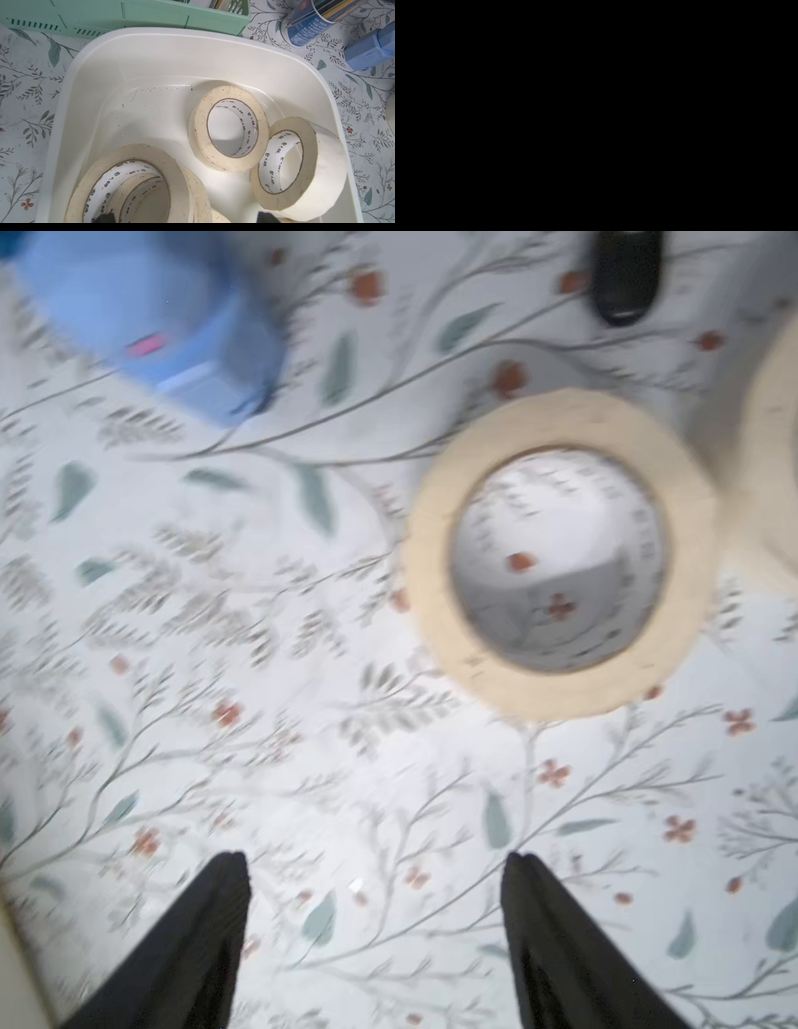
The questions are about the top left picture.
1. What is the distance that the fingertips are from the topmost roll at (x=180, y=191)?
Distance from the claw tips to the topmost roll at (x=180, y=191) is estimated at 6.2 cm.
